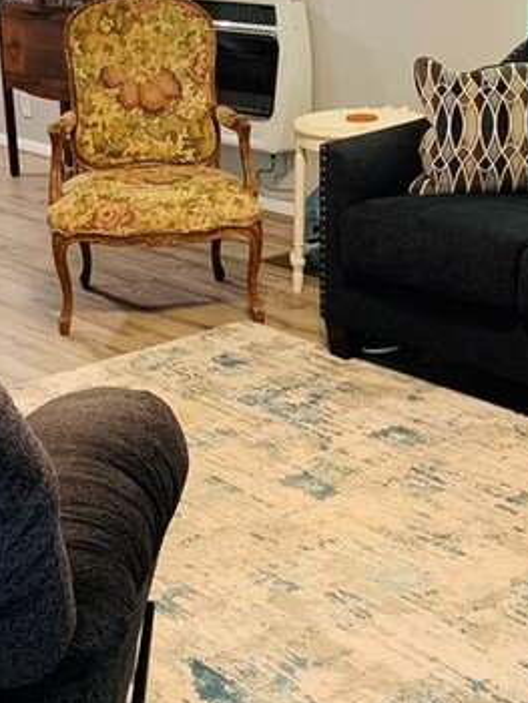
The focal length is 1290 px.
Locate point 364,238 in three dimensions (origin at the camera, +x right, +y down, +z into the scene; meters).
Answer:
(0.27, -0.31, 3.53)

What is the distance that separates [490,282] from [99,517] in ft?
6.60

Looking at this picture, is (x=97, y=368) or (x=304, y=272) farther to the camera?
(x=304, y=272)

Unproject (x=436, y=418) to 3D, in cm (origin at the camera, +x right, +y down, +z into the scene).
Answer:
(44, 17, 334)

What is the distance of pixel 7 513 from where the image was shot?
1.01 metres

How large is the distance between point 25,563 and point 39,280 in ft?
11.7

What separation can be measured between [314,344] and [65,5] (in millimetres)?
2506

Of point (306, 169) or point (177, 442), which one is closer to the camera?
point (177, 442)

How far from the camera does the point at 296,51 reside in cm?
495

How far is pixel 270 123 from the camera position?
503 cm

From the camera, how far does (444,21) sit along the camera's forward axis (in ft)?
14.7

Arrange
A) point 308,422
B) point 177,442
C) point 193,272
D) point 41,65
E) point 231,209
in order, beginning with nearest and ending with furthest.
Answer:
point 177,442, point 308,422, point 231,209, point 193,272, point 41,65

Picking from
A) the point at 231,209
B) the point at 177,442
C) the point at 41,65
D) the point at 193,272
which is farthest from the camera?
the point at 41,65

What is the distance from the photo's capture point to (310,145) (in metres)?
4.14

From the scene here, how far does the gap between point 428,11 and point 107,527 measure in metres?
3.52

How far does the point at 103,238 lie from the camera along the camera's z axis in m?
3.89

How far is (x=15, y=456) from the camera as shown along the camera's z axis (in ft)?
3.29

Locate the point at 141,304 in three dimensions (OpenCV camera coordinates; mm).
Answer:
(-410, -156, 4290)

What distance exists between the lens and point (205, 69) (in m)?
4.29

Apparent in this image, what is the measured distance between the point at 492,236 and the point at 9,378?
1.37 meters

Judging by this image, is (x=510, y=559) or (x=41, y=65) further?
(x=41, y=65)

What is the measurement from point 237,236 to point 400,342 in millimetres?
644

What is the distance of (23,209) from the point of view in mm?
5617
